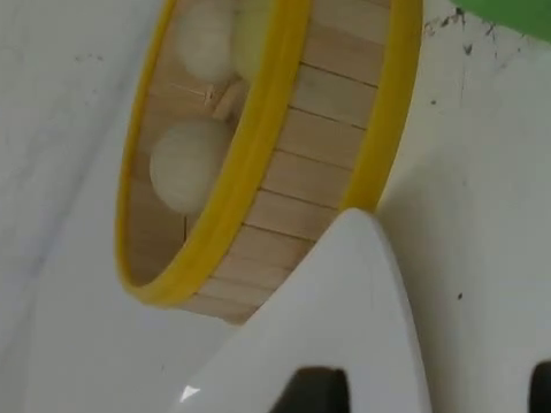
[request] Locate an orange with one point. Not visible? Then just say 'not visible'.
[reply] not visible
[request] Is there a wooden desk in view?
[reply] No
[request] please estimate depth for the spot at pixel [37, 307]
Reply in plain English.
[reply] Approximately 1164 millimeters.
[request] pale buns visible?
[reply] Yes
